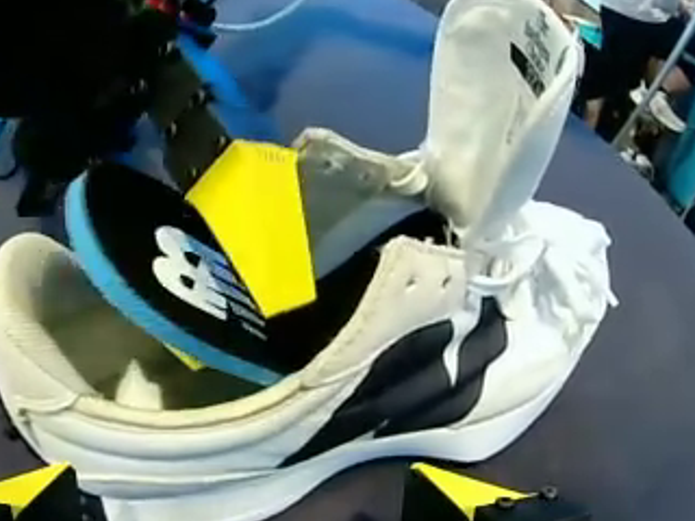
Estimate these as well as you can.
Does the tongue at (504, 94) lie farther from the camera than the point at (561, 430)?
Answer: no
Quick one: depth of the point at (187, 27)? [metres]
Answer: Roughly 0.128 m from the viewpoint.
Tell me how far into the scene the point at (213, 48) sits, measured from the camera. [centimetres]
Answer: 51.5 cm.
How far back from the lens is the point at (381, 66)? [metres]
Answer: About 0.509 m from the camera.
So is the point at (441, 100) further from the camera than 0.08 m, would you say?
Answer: yes
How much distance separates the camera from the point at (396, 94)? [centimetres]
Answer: The camera is 45.3 cm from the point at (396, 94).
